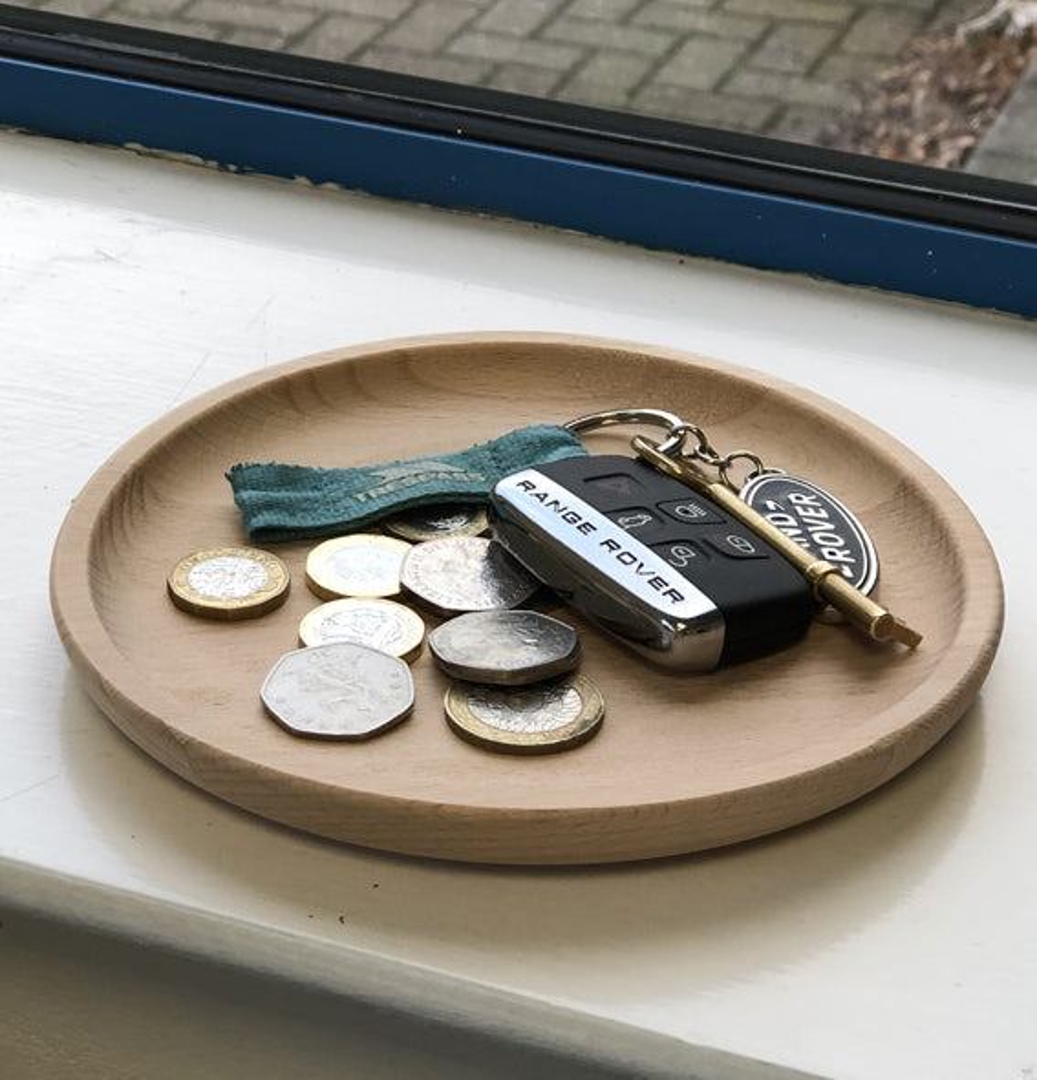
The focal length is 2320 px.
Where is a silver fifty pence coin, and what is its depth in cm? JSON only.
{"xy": [505, 647], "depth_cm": 42.8}
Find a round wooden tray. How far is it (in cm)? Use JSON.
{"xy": [652, 715], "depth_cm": 42.6}
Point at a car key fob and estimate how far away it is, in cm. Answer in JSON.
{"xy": [652, 561], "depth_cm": 43.0}
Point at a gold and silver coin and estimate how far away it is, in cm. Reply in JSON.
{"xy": [525, 715], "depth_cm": 42.2}
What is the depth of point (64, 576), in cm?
44.1
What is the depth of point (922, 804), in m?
0.42
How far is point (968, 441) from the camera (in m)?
0.55
